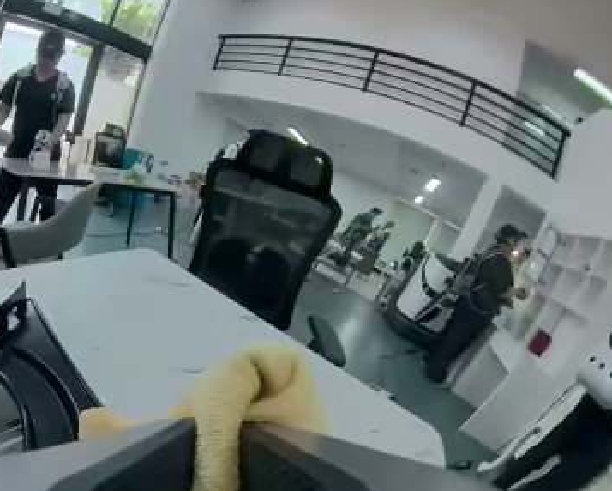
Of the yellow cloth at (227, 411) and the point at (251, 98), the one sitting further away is the point at (251, 98).
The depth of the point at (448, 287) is 2.93 metres.
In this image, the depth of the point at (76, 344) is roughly 0.20 metres.
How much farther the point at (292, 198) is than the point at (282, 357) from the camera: 0.86 metres.
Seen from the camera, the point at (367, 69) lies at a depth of 3.91 metres.
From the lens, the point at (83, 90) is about 2.77 metres away.
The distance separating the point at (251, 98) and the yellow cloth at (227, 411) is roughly 5.19 metres.
